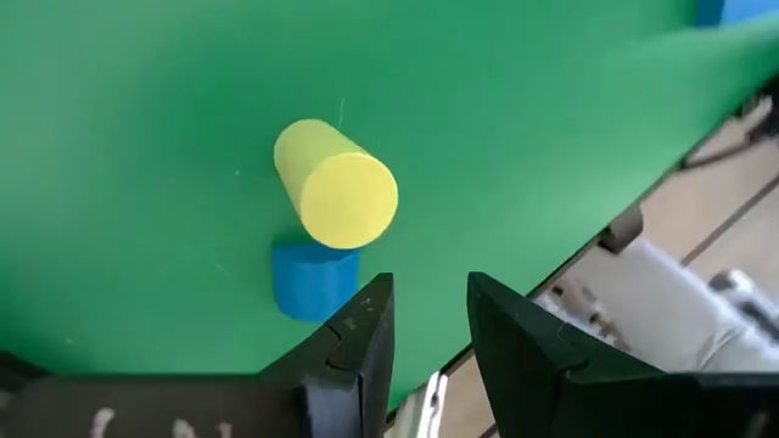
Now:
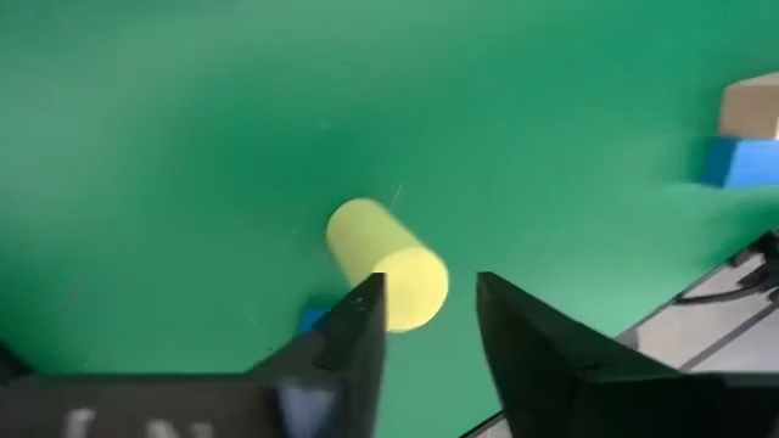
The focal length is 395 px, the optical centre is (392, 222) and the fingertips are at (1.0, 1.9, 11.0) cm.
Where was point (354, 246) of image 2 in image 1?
[298, 174]
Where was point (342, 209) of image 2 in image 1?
[285, 133]
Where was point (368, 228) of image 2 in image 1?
[309, 151]
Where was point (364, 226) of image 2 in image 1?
[306, 150]
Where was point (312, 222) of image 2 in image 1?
[258, 153]
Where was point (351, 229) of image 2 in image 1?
[293, 155]
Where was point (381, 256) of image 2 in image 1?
[312, 170]
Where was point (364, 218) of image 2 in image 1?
[306, 141]
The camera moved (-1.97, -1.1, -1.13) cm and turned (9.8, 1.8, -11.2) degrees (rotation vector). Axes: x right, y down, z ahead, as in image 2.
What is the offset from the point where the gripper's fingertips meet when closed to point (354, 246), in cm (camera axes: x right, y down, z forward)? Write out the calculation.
In image 1: (298, 174)
Lens distortion: small
With the camera's turn undone = (298, 174) rotated by (-9.8, -1.8, 11.2) degrees = (290, 223)
Disparity in x = 290 - 354 = -64 px
Pixels from centre = 290 - 392 = -102 px
Depth = (focal length * move right - pixels from centre * move ahead) / disparity = (395 * (-1.97) - (-102) * (-1.13)) / (-64) = (-778.15 - 115.26) / (-64) = -893.41 / (-64) = 14.0 cm
Right of the camera = (x - centre x) * depth / focal length = (354 - 392) * 14.0 / 395 = -1.3 cm
Down from the camera = (y - centre y) * depth / focal length = (246 - 222) * 14.0 / 395 = 0.9 cm
From the fingertips = (right, down, depth) - fingertips = (-1.3, 0.9, 14.0) - (1.0, 1.9, 11.0) = (-2.3, -1.0, 3.0) cm
Is that point where the fingertips would close? no
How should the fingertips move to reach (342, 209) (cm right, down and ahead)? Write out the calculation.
In image 1: (285, 133)
Lens distortion: small
With the camera's turn undone = (285, 133) rotated by (-9.8, -1.8, 11.2) degrees = (287, 181)
Disparity in x = 287 - 342 = -55 px
Pixels from centre = 287 - 392 = -105 px
Depth = (focal length * move right - pixels from centre * move ahead) / disparity = (395 * (-1.97) - (-105) * (-1.13)) / (-55) = (-778.15 - 118.65) / (-55) = -896.8 / (-55) = 16.3 cm
Right of the camera = (x - centre x) * depth / focal length = (342 - 392) * 16.3 / 395 = -2.1 cm
Down from the camera = (y - centre y) * depth / focal length = (209 - 222) * 16.3 / 395 = -0.5 cm
From the fingertips = (right, down, depth) - fingertips = (-2.1, -0.5, 16.3) - (1.0, 1.9, 11.0) = (-3.1, -2.4, 5.3) cm
Is that point where the fingertips would close? no
